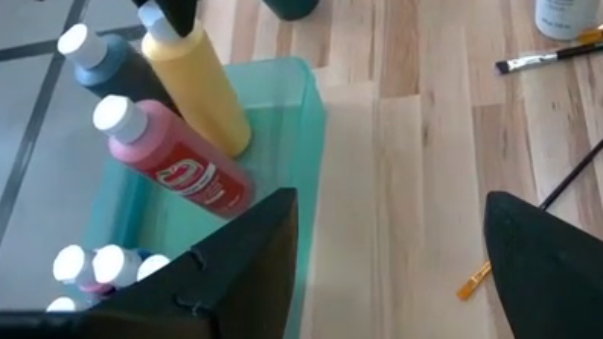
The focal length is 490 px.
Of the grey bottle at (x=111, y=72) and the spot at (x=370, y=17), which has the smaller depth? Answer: the grey bottle at (x=111, y=72)
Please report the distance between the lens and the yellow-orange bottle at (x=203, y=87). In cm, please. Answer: 40.6 cm
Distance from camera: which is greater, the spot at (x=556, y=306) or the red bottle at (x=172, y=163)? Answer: the red bottle at (x=172, y=163)
